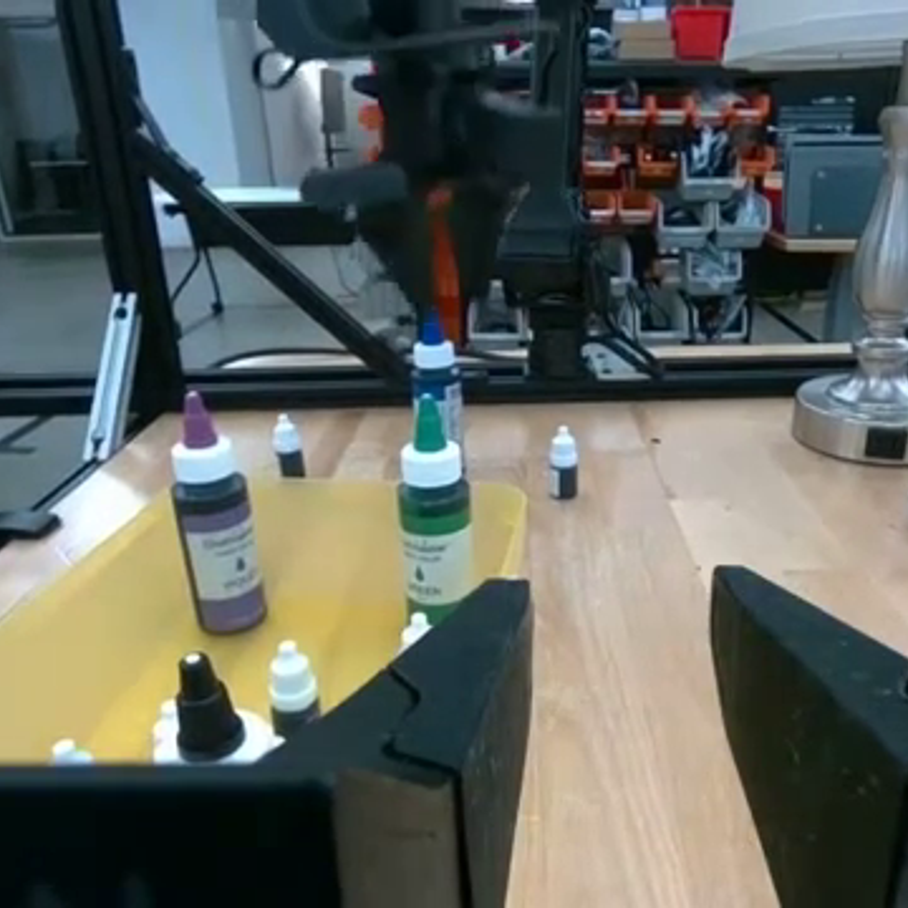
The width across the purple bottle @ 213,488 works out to 31 mm.
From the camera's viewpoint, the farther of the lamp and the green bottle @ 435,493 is the lamp.
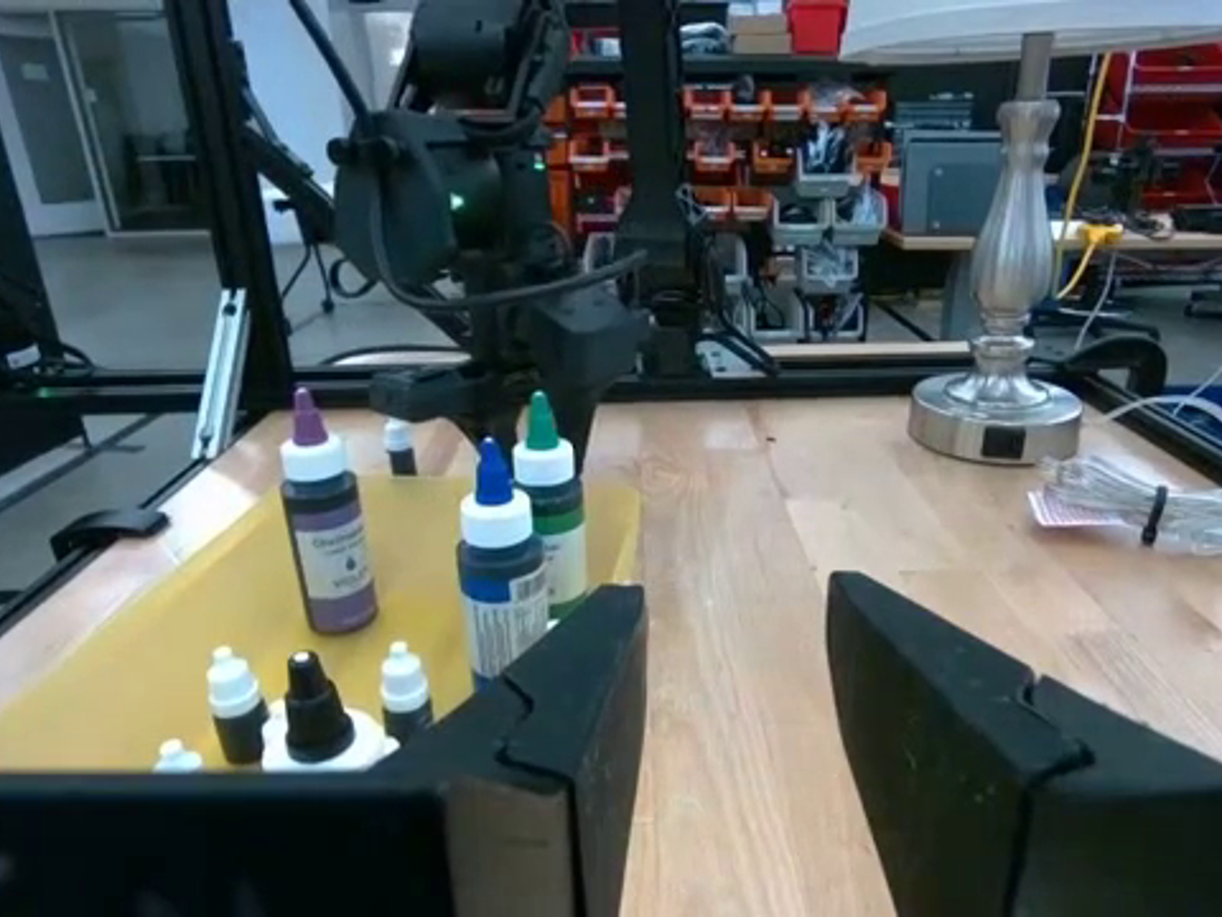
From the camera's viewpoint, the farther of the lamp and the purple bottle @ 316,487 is the lamp.
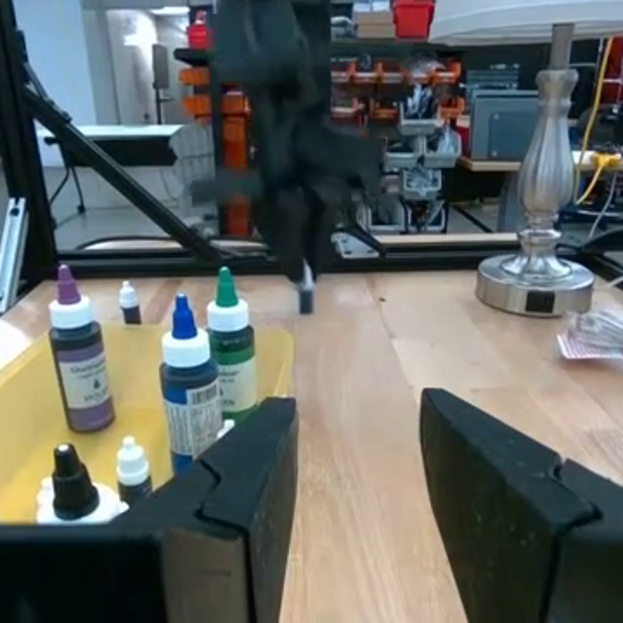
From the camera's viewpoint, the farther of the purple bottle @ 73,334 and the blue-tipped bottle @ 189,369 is the purple bottle.
